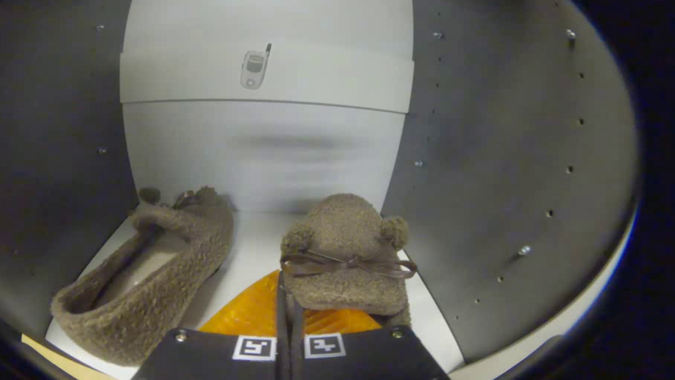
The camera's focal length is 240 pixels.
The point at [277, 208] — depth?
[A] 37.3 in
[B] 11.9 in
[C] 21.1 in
B
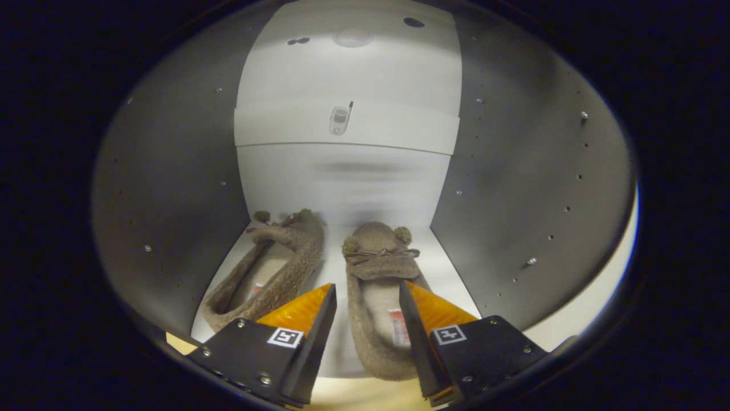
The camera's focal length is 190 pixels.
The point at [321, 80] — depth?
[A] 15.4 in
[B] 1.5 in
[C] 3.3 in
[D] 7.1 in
D
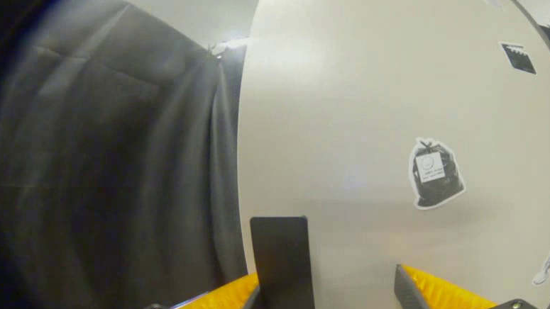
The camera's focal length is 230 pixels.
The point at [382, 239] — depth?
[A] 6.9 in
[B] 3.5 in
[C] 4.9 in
C
